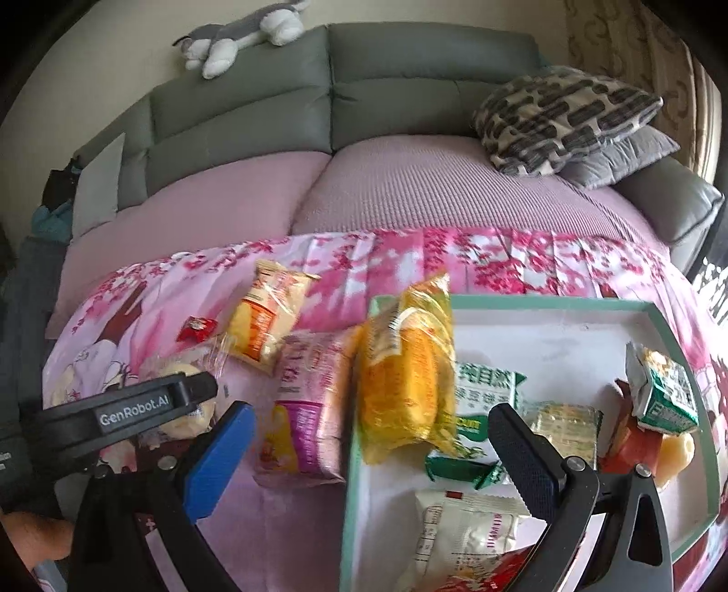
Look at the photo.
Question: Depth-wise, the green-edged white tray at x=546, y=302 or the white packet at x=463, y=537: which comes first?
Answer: The white packet is closer to the camera.

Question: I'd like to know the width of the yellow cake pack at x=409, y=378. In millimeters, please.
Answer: Just about 53 mm.

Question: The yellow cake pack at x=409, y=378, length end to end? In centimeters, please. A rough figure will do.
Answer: 8 cm end to end.

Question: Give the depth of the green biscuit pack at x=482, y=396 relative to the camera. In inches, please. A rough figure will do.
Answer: 6 in or so.

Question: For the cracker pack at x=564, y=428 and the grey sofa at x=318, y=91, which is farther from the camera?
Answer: The grey sofa is the farther one.

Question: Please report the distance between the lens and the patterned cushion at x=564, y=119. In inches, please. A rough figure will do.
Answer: Estimated at 12 in.

